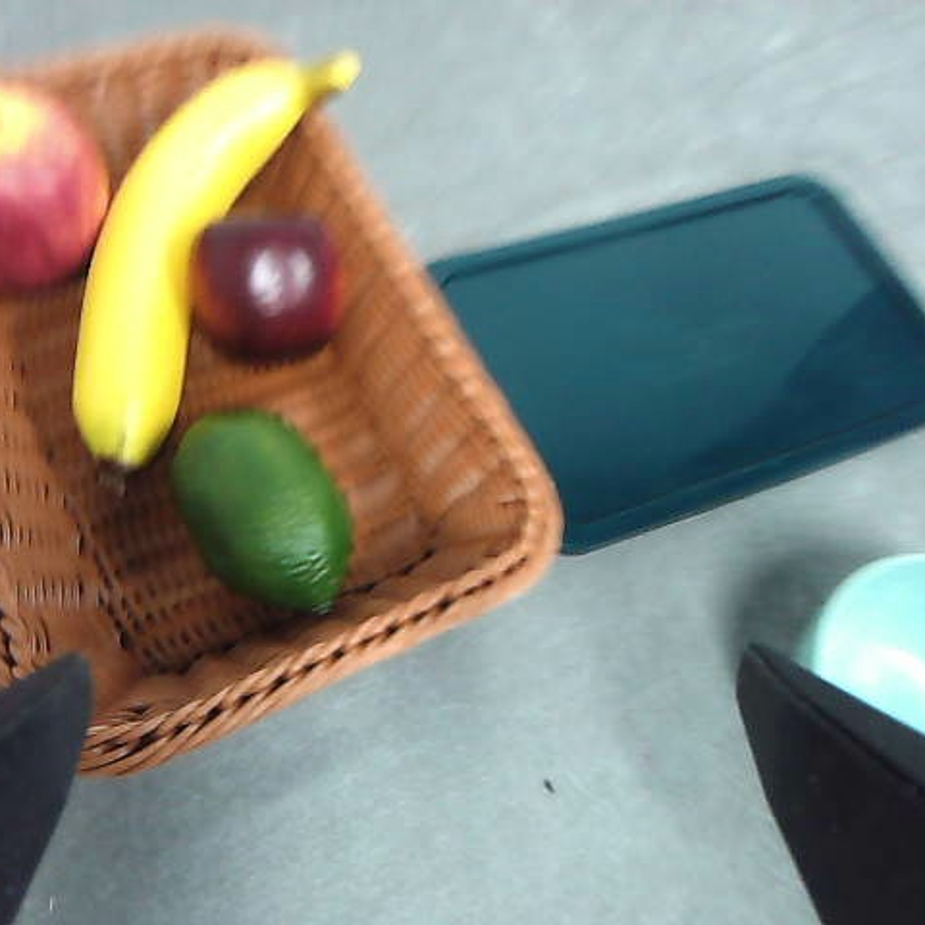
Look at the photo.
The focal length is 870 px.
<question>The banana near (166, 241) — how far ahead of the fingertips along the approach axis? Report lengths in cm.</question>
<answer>26.2 cm.</answer>
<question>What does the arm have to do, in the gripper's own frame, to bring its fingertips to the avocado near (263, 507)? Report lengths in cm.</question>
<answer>Left 5.6 cm / down 5.1 cm / forward 17.8 cm.</answer>
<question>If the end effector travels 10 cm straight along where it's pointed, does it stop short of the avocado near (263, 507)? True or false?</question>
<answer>True.</answer>
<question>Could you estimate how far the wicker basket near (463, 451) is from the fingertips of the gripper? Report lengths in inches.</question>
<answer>8.9 in.</answer>
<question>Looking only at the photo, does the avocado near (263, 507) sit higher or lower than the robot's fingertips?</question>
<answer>Higher.</answer>
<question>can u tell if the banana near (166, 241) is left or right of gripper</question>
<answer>Left.</answer>
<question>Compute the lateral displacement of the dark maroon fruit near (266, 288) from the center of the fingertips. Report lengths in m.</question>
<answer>Left 0.060 m.</answer>
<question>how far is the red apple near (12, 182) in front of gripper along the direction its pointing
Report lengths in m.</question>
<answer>0.246 m.</answer>
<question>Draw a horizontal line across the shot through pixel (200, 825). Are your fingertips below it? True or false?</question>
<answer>False.</answer>
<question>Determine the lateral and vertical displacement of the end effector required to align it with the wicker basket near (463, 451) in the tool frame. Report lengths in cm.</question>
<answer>Right 1.7 cm / down 4.6 cm.</answer>
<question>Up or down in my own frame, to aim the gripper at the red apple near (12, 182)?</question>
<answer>Up.</answer>
